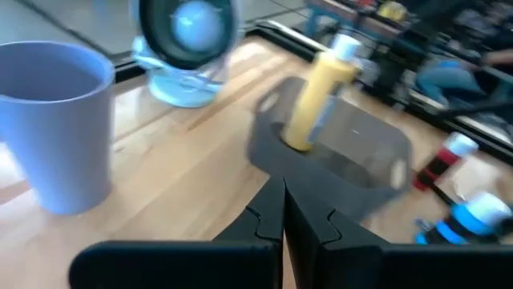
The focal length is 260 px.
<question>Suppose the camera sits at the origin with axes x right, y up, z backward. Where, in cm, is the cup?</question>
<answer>(-15.6, 5.5, -19.9)</answer>
